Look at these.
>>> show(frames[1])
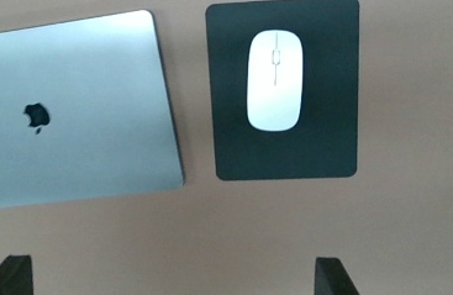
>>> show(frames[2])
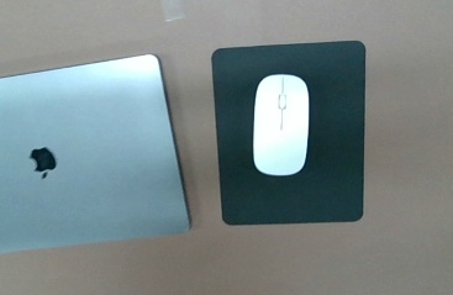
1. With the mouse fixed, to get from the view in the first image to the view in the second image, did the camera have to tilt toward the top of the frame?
Yes
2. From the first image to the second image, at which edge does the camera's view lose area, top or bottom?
Bottom
